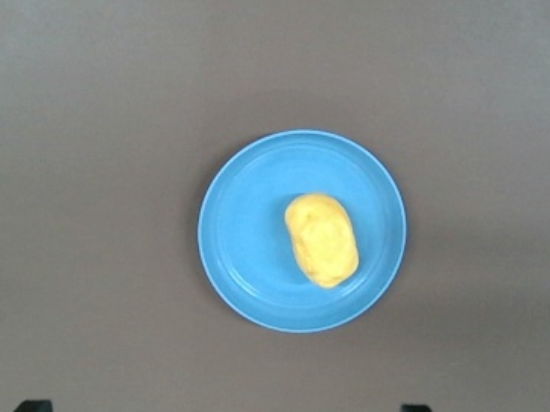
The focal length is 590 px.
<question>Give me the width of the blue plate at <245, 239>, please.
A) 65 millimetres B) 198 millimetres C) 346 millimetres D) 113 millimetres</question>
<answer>B)</answer>
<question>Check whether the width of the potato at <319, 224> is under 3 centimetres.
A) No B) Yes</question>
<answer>A)</answer>
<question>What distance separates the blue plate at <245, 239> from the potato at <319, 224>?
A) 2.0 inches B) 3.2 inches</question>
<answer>B)</answer>
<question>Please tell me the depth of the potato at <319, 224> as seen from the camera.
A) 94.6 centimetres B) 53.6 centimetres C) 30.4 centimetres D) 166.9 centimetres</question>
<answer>B)</answer>
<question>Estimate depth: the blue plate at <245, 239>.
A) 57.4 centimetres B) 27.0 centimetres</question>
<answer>A)</answer>
